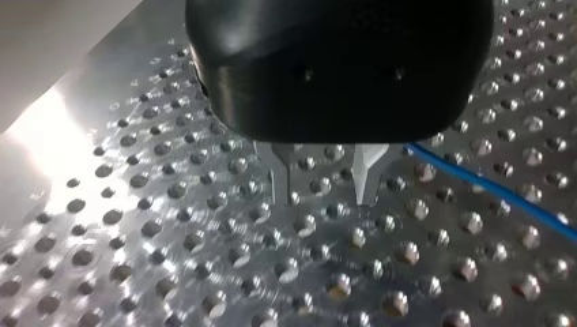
Q1. What's the camera depth reading for the spot at (86, 81)?
A: 122 millimetres
B: 241 millimetres
A1. B: 241 millimetres

Q2. Seen from the camera, which is farther off, the spot at (219, 192) or the spot at (42, 141)?
A: the spot at (219, 192)
B: the spot at (42, 141)
A2. B: the spot at (42, 141)

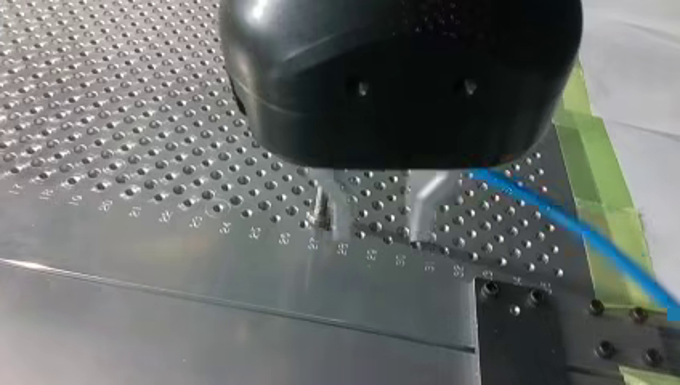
Q3. What's the camera depth reading for the spot at (154, 252)?
A: 206 millimetres
B: 138 millimetres
C: 307 millimetres
A3. C: 307 millimetres

Q4. Seen from the camera, which is farther off, the spot at (105, 133) or the spot at (124, 42)?
A: the spot at (105, 133)
B: the spot at (124, 42)
A4. B: the spot at (124, 42)

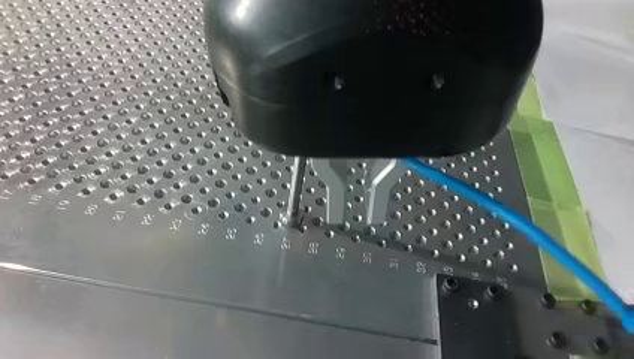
Q5. What's the camera depth reading for the spot at (545, 139)?
A: 964 millimetres
B: 451 millimetres
C: 2058 millimetres
D: 4394 millimetres
A5. B: 451 millimetres

Q6. Seen from the camera, which is farther off, the spot at (401, 210) or the spot at (211, 271)?
A: the spot at (211, 271)
B: the spot at (401, 210)
A6. B: the spot at (401, 210)

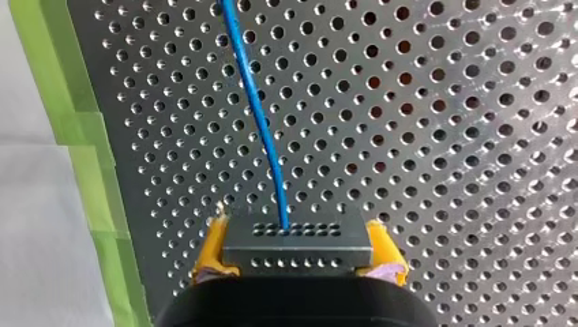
Q7. What's the camera depth reading for the spot at (451, 72)?
A: 262 millimetres
B: 143 millimetres
C: 78 millimetres
A7. A: 262 millimetres

Q8. Seen from the camera, which is farther off, the spot at (236, 106) or the spot at (240, 228)?
A: the spot at (236, 106)
B: the spot at (240, 228)
A8. A: the spot at (236, 106)

